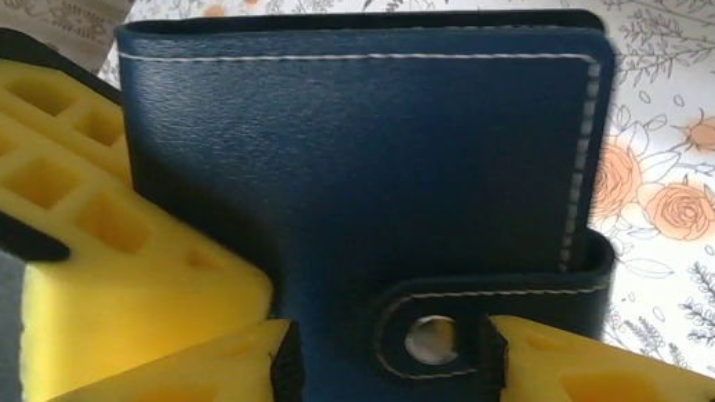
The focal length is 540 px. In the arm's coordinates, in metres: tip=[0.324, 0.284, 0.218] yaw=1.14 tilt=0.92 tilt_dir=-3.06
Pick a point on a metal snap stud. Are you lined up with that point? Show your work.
Metal snap stud: pixel (431, 333)
Where the gripper would land if it went straight down: (389, 341)
Error right in the picture ≈ 0.007 m
Error up in the picture ≈ 0.001 m
Picture right, in the arm's axes = (cos(yaw), sin(yaw)) = (cos(1.14), sin(1.14)) = (0.418, 0.909)
Picture up, in the arm's axes = (-sin(yaw), cos(yaw)) = (-0.909, 0.418)
Move = error right × picture right + error up × picture up = 0.007 × (0.418, 0.909) + 0.001 × (-0.909, 0.418) = (0.002, 0.007) m
Goal = tip + move = (0.324, 0.284) + (0.002, 0.007) = (0.326, 0.291) m
Distance to move = √(0.002² + 0.007²) = 0.007 m
Lined up (within 0.02 m)? 0.007 < 0.02, so yes
